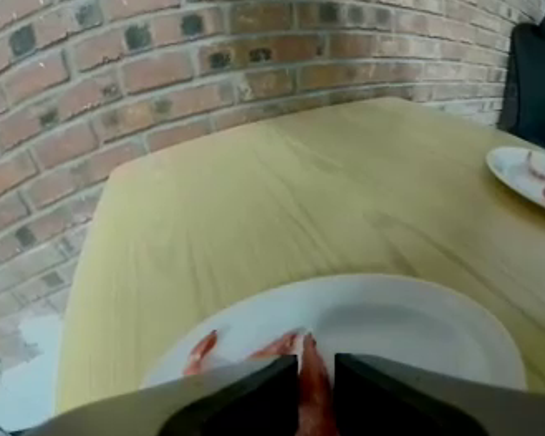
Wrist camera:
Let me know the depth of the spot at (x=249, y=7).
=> 13.9 in
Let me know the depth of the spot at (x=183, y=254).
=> 7.7 in
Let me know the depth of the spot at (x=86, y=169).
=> 15.5 in
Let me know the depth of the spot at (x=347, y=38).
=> 17.0 in
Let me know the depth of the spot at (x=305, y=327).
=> 4.9 in
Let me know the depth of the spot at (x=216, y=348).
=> 5.0 in
